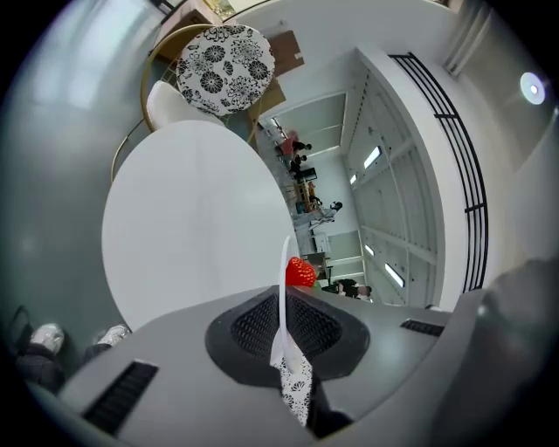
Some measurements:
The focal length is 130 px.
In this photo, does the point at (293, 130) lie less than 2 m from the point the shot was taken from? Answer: No
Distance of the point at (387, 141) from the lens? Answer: 2.12 m
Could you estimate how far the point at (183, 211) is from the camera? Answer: 0.13 m
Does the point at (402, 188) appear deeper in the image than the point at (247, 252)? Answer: Yes
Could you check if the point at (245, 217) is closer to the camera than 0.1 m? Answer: No
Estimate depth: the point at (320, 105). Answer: 2.64 m
